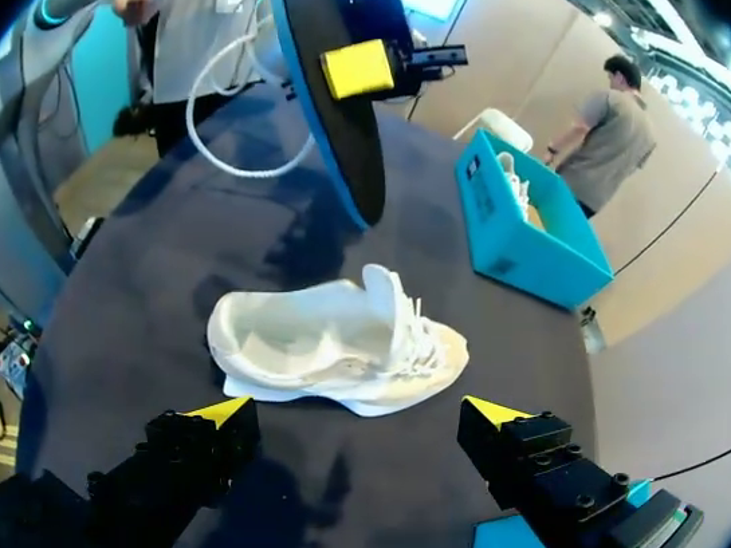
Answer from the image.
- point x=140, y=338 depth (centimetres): 25.3
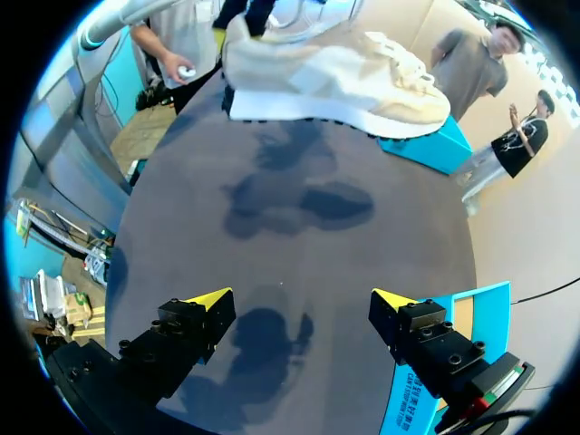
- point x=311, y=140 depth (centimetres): 45.6
